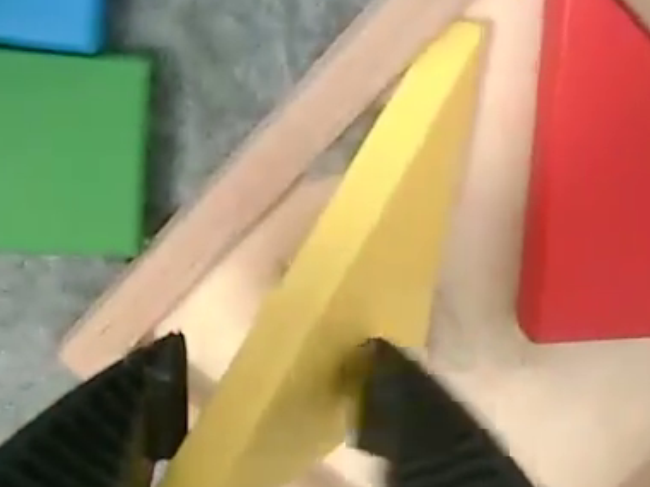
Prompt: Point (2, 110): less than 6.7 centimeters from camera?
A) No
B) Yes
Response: A

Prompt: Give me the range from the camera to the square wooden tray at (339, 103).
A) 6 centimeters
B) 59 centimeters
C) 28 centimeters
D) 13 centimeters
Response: D

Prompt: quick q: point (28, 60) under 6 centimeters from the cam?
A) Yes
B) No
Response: B

